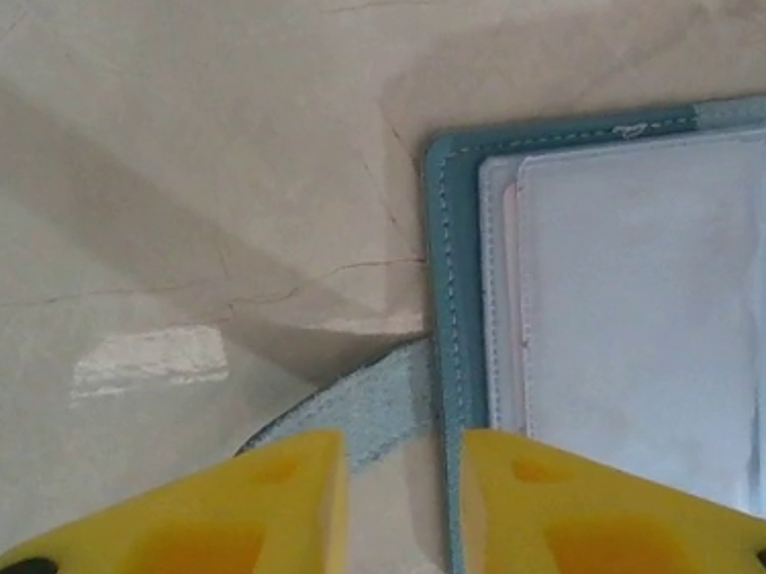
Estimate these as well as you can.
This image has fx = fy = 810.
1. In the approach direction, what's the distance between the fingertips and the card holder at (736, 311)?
Around 6.8 centimetres forward.
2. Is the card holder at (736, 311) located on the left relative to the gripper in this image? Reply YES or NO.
NO
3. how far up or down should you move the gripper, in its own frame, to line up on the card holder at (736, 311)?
You'd move 2.7 centimetres down.
